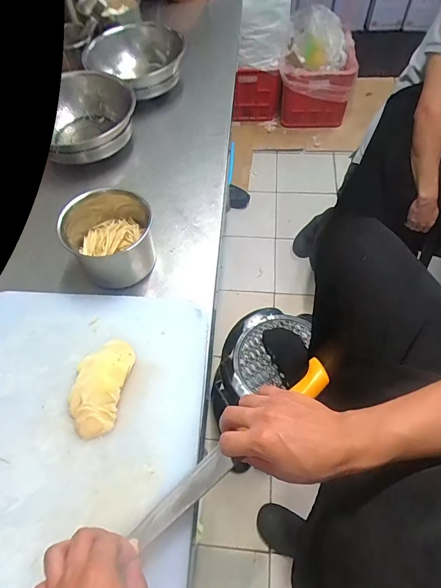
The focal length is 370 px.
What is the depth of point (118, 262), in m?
0.524
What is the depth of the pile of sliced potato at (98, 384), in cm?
48.3
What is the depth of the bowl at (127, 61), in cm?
81.9
